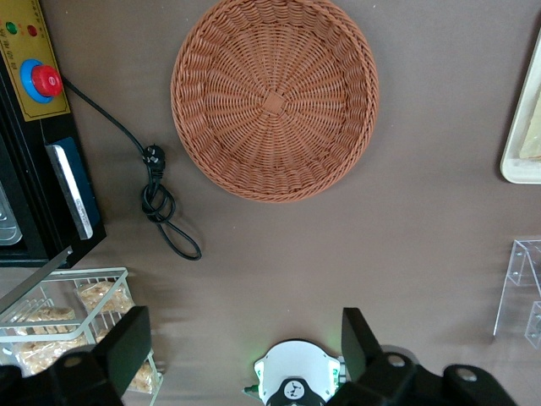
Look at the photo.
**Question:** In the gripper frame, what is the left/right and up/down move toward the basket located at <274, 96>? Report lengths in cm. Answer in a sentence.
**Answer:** Move 1.6 centimetres to the right and 16.1 centimetres up to align with the basket located at <274, 96>.

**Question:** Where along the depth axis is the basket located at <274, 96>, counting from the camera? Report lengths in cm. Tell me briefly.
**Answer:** About 49.1 centimetres.

